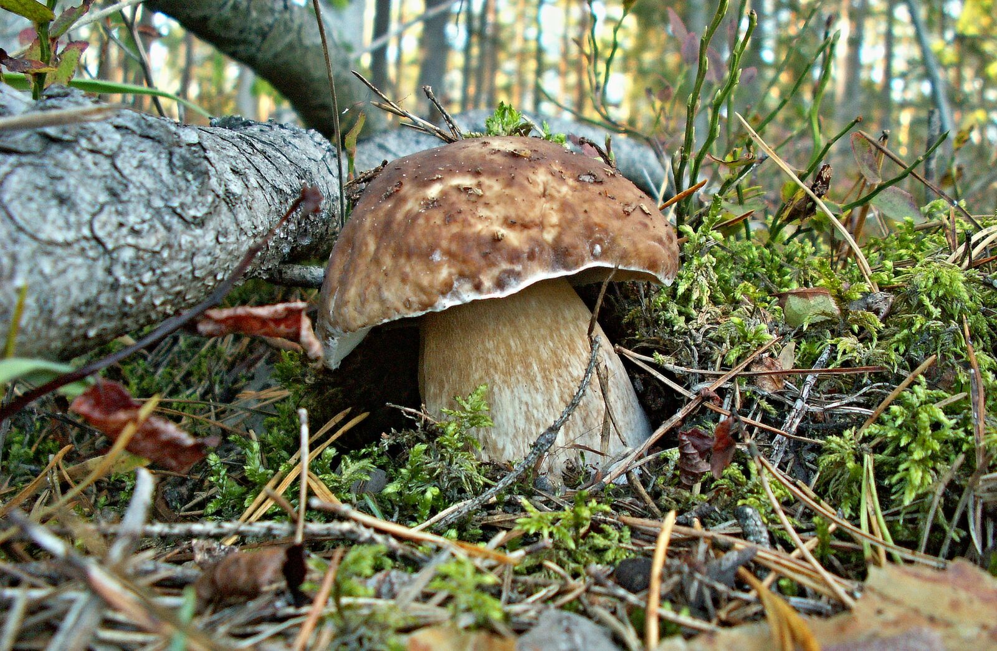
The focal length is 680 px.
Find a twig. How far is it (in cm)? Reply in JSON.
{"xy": [413, 533], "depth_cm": 17.3}
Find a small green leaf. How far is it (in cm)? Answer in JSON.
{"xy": [353, 141], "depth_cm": 24.3}
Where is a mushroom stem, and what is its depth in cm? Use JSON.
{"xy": [531, 375], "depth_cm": 22.9}
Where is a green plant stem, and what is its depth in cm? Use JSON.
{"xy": [720, 103], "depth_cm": 24.6}
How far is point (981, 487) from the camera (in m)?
0.174
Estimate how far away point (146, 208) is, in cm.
17.3
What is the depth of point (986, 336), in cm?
22.2
